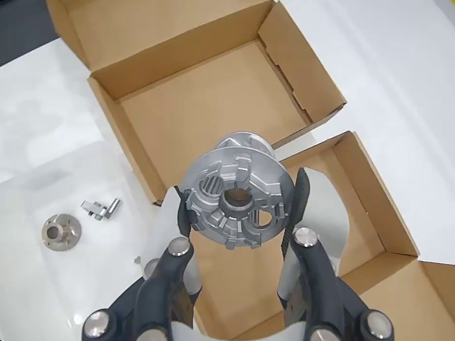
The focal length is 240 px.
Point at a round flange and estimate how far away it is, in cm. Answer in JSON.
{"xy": [61, 232], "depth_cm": 33.4}
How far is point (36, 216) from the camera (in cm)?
35.0
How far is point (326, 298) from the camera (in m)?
0.07
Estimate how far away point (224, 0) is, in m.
0.38
